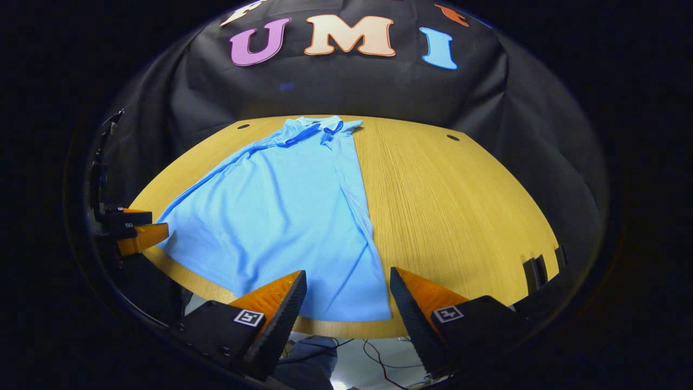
**Is the separation between the shirt at 282,216 and the camera under 120 mm?**
No

**Is the separation between the collar at 319,125 and the camera under 900 mm?**
Yes

**Is the separation between the point at 319,238 and the camera under 500 mm?**
Yes

**Is the separation between the point at 309,313 and the camera under 80 mm?**
No

**Is the separation between the point at 228,179 and the camera under 100 mm?**
No

**Is the separation between the point at 377,172 and the camera under 100 mm?**
No

**The point at 243,138 is how far from the camera? Roughly is fine.**
Approximately 453 mm

